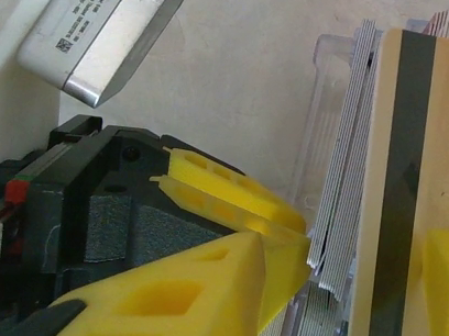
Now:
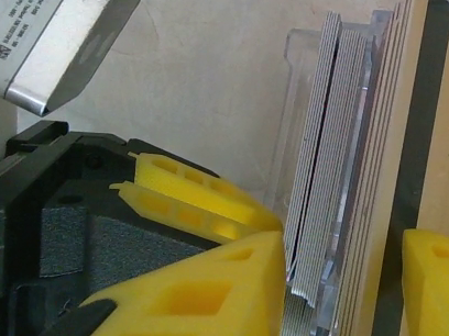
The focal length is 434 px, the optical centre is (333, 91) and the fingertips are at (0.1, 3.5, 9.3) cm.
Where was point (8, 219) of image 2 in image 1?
[64, 201]
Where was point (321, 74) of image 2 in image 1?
[356, 78]
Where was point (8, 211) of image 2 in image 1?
[64, 194]
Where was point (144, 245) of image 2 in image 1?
[184, 235]
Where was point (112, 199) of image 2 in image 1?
[153, 190]
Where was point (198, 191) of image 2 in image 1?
[228, 187]
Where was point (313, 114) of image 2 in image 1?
[344, 114]
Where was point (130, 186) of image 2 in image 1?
[167, 179]
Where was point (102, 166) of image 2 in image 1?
[139, 159]
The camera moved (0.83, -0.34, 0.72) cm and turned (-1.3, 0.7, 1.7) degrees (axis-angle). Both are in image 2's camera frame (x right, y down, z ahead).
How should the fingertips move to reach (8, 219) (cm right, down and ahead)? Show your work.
In image 1: (64, 201)
Lens distortion: small
With the camera's turn undone = (64, 201) rotated by (1.3, -0.7, -1.7) degrees = (61, 199)
Shift in x = 61 - 8 = 53 px
Pixels from centre = 61 - 333 = -272 px
Depth = (focal length · move right - pixels from centre · move ahead) / shift = (434 · 0.83 - (-272) · 0.72) / 53 = (360.22 - (-195.84)) / 53 = 556.06 / 53 = 10.5 cm
Right of the camera = (x - centre x) · depth / focal length = (8 - 333) · 10.5 / 434 = -7.9 cm
Down from the camera = (y - centre y) · depth / focal length = (219 - 91) · 10.5 / 434 = 3.1 cm
Offset = (right, down, depth) - fingertips = (-7.9, 3.1, 10.5) - (0.1, 3.5, 9.3) = (-8.0, -0.4, 1.2) cm
Between the fingers? no
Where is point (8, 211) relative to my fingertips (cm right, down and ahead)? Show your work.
In image 1: (64, 194)
Lens distortion: small
With the camera's turn undone = (64, 194) rotated by (1.3, -0.7, -1.7) degrees = (61, 192)
Shift in x = 61 - 8 = 53 px
Pixels from centre = 61 - 333 = -272 px
Depth = (focal length · move right - pixels from centre · move ahead) / shift = (434 · 0.83 - (-272) · 0.72) / 53 = (360.22 - (-195.84)) / 53 = 556.06 / 53 = 10.5 cm
Right of the camera = (x - centre x) · depth / focal length = (8 - 333) · 10.5 / 434 = -7.9 cm
Down from the camera = (y - centre y) · depth / focal length = (211 - 91) · 10.5 / 434 = 2.9 cm
Offset = (right, down, depth) - fingertips = (-7.9, 2.9, 10.5) - (0.1, 3.5, 9.3) = (-8.0, -0.6, 1.2) cm
Between the fingers? no
